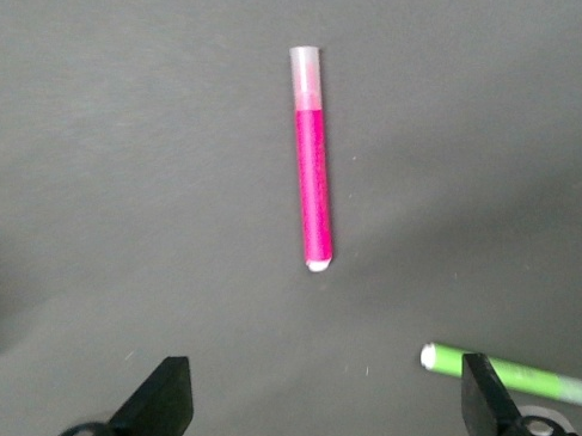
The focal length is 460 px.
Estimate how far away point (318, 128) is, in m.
0.274
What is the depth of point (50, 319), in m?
0.294
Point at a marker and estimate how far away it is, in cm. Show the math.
Pixel: (304, 56)
Endpoints: (303, 46), (319, 270)
Span in the image = sqrt((319 - 303)^2 + (270 - 46)^2) = 225 px
Physical span: about 13.6 cm
Distance from the camera = focal length * physical span / span in the image = 460 * 13.6 / 225 = 27.8 cm
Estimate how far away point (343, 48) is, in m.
0.271
